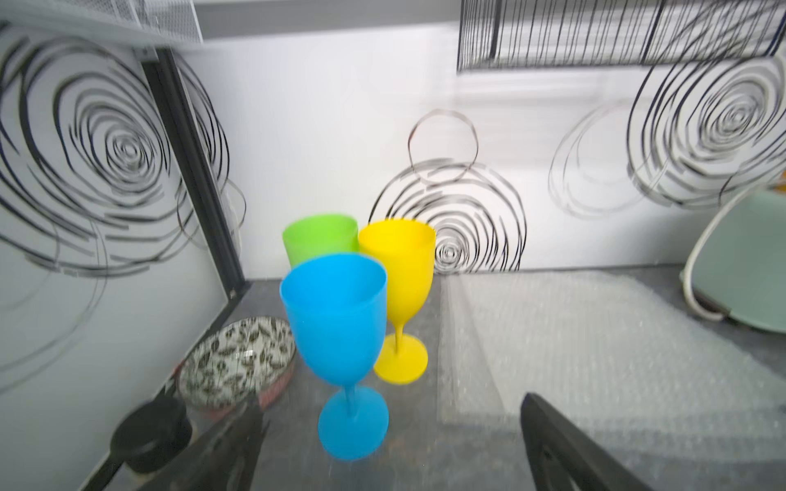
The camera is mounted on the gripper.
> Give the position of the blue goblet in the camera frame (x right, y down, z forward), in metres.
-0.053, 0.037, 0.258
